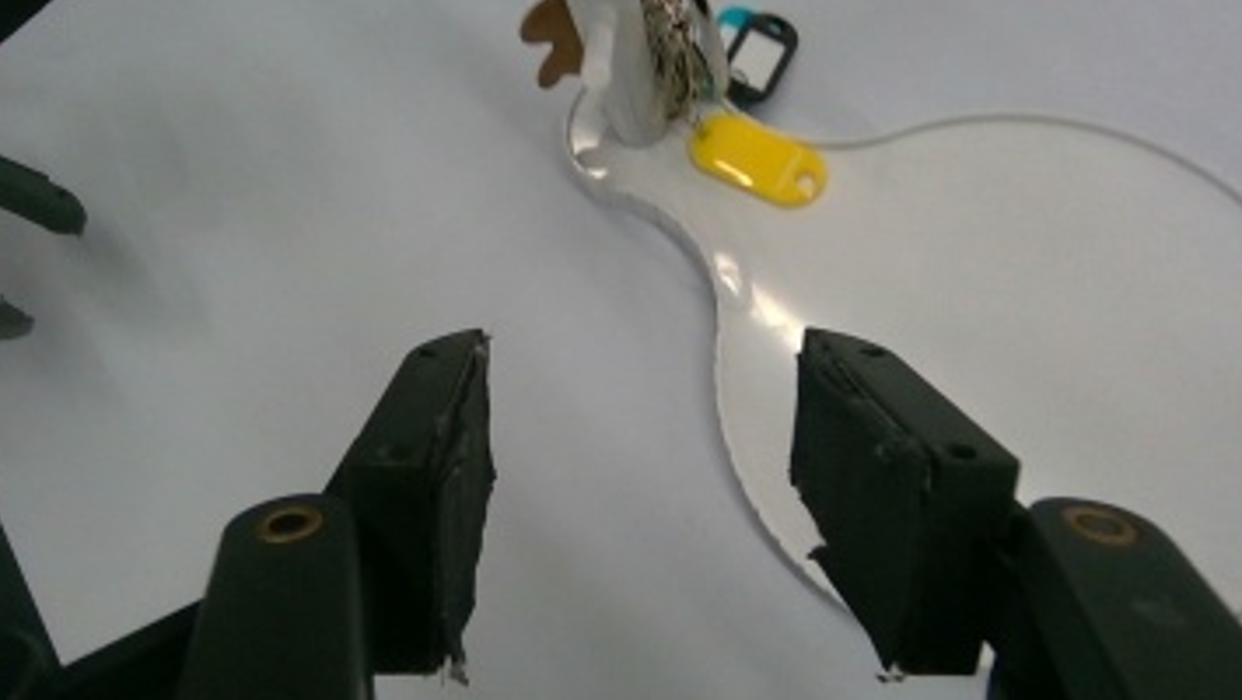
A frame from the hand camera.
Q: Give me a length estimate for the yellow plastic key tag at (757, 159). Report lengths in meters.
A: 0.048
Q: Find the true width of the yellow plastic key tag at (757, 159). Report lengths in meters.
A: 0.024
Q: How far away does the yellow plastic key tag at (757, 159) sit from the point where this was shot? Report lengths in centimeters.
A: 26.3
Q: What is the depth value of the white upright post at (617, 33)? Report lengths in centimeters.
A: 21.5
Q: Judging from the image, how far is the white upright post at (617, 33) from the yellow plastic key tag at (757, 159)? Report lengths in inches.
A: 2.9
